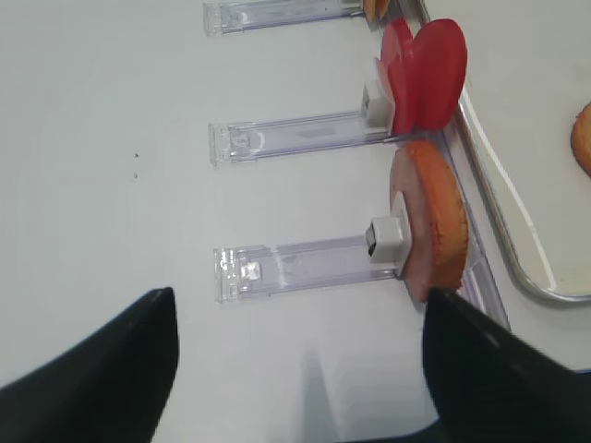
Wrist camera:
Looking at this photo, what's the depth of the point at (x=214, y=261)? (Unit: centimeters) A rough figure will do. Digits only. 33
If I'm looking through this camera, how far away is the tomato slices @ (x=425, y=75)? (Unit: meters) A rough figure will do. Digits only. 0.32
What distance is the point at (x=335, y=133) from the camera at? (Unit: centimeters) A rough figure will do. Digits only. 37
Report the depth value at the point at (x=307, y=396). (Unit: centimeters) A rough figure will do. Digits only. 28
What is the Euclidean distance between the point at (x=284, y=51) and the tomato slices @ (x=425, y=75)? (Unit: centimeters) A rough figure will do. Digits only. 15
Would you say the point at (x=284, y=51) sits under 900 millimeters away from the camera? yes
